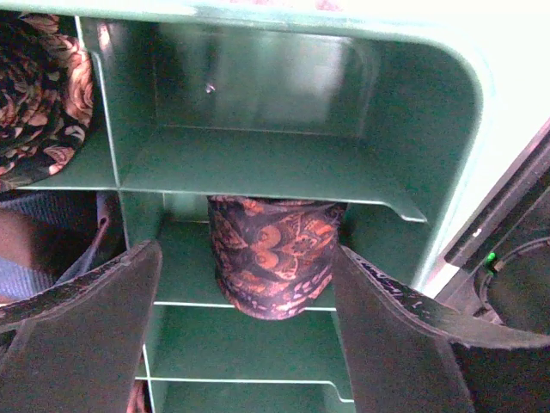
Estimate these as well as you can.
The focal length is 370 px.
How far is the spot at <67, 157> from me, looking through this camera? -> 0.145 meters
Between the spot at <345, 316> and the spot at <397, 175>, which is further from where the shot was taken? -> the spot at <397, 175>
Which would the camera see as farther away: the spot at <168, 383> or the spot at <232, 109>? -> the spot at <168, 383>
